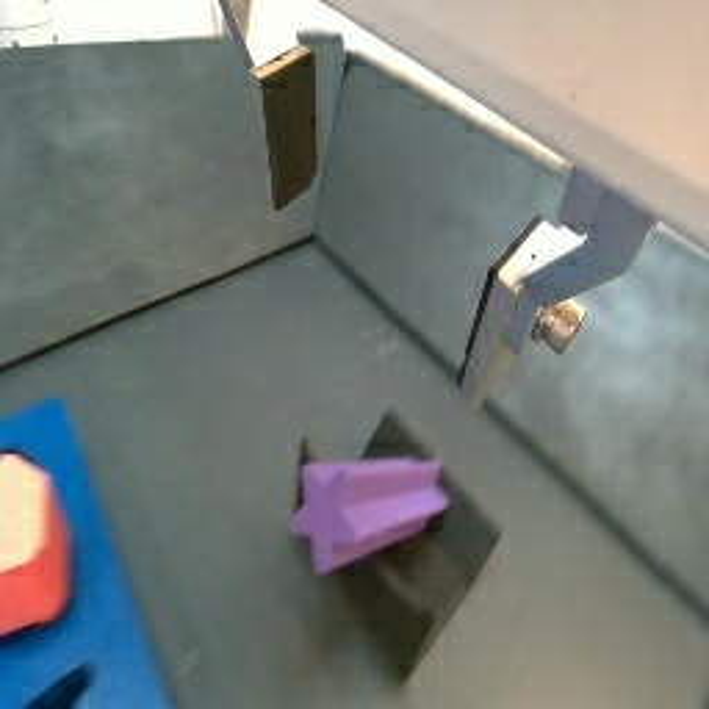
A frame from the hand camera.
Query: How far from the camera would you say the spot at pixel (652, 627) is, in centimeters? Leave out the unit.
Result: 34.1
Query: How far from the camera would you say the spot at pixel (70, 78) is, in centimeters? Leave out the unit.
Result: 42.5
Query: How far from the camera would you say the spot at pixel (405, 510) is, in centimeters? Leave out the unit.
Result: 27.7
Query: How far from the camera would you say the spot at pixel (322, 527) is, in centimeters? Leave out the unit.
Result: 22.7
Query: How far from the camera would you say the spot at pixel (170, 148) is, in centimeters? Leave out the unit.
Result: 48.1
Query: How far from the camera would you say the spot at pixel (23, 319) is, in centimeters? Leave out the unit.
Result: 39.5
